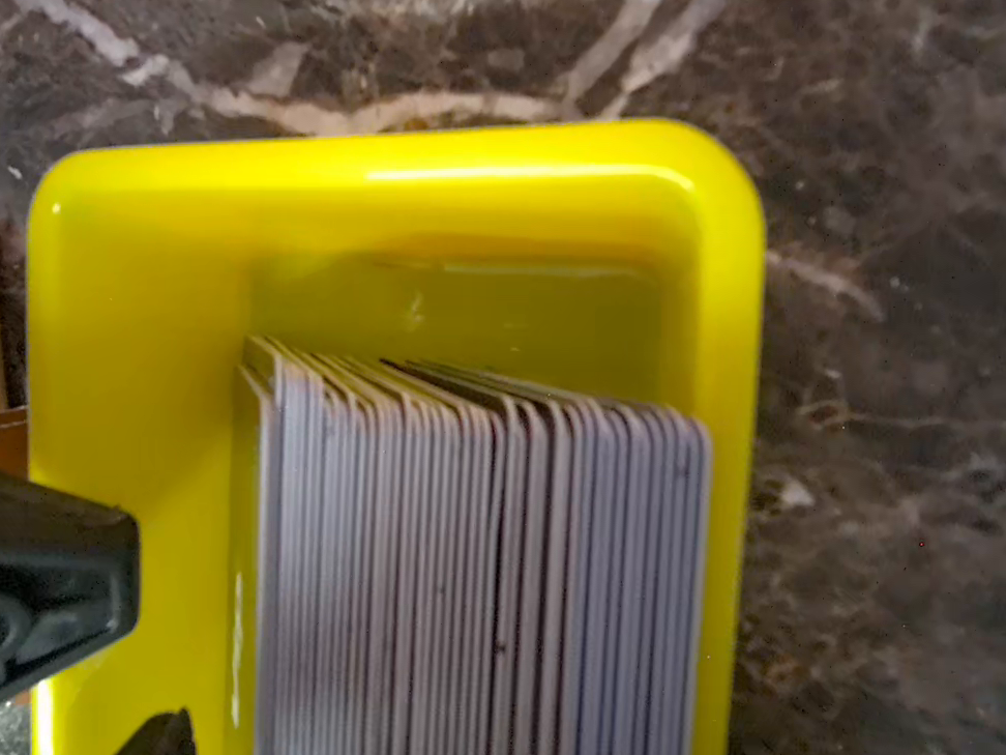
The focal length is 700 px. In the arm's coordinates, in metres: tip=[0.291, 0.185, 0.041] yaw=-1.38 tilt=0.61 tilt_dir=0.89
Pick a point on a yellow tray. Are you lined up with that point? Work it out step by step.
Yellow tray: at (136, 354)
Where the gripper would land if lowered vertically: (414, 752)
Error right in the image ~ -0.046 m
Error up in the image ~ 0.050 m
Image right, in the arm's axes = (cos(yaw), sin(yaw)) = (cos(-1.38), sin(-1.38)) = (0.190, -0.982)
Image up, in the arm's axes = (-sin(yaw), cos(yaw)) = (0.982, 0.190)
Move = error right * image right + error up * image up = -0.046 * (0.190, -0.982) + 0.050 * (0.982, 0.190) = (0.040, 0.055) m
New position = tip + move = (0.291, 0.185) + (0.040, 0.055) = (0.331, 0.240) m
Length of the move = sqrt(0.040**2 + 0.055**2) = 0.068 m
Lined up (within 0.02 m)? 0.068 >= 0.02, so no
